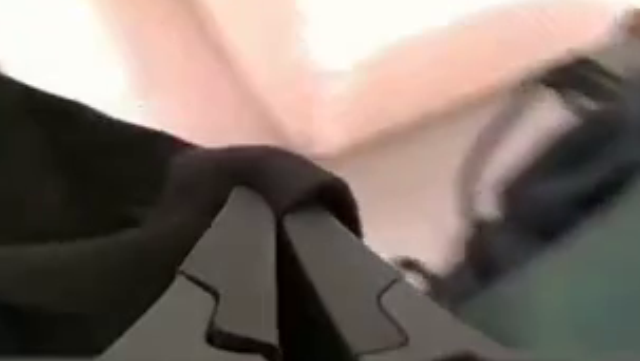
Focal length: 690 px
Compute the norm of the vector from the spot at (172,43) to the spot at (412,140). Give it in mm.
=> Approximately 199 mm.
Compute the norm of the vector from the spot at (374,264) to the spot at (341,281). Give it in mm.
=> Approximately 6 mm.
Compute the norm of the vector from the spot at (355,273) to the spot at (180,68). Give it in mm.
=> Approximately 453 mm.
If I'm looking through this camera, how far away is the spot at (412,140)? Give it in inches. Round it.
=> Roughly 19 in.
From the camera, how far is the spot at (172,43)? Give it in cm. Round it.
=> Estimated at 52 cm.
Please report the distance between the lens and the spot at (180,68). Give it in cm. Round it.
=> Maybe 51 cm.
